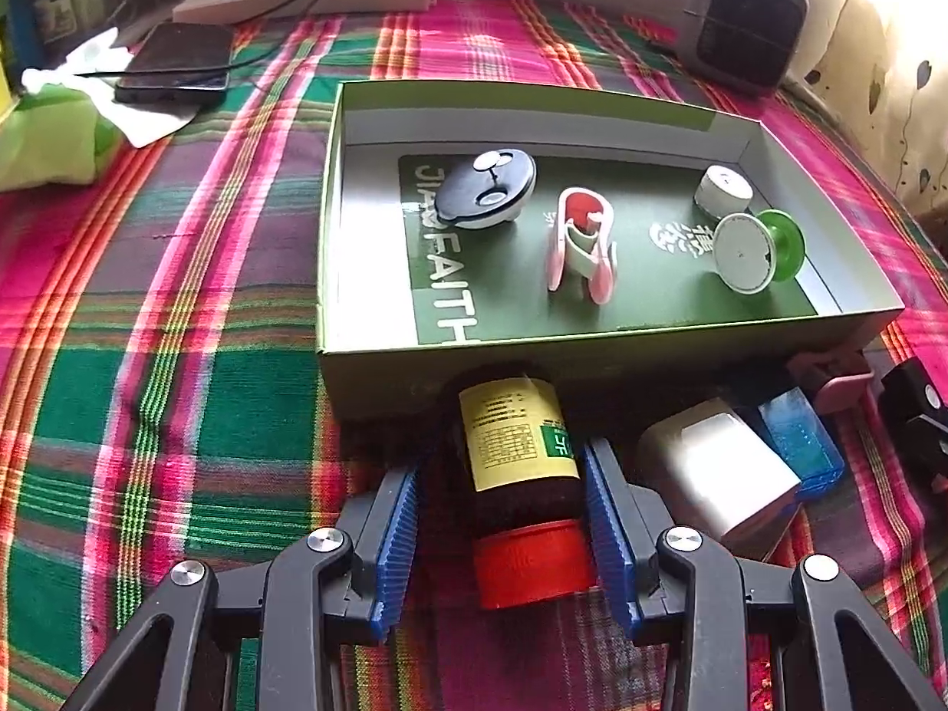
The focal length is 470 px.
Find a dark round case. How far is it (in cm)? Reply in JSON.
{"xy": [488, 187], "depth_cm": 17.1}
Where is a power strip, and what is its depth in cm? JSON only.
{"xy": [306, 2], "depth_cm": 32.4}
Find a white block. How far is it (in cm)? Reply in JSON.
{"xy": [717, 481], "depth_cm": 10.8}
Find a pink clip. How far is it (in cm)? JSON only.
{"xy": [582, 245], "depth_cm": 17.0}
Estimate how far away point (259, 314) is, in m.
0.14
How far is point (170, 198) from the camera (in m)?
0.17
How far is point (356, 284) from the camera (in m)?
0.15
